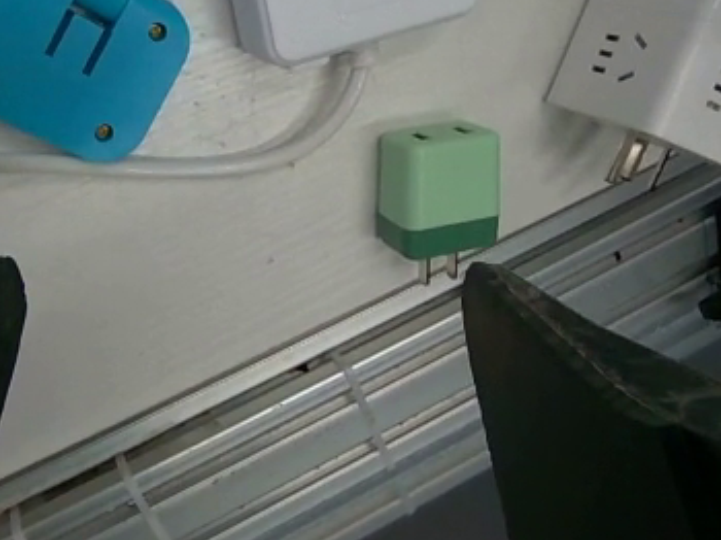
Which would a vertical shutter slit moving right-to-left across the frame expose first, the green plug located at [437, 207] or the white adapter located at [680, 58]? The white adapter.
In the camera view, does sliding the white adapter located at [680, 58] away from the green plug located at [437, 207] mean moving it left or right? Right.
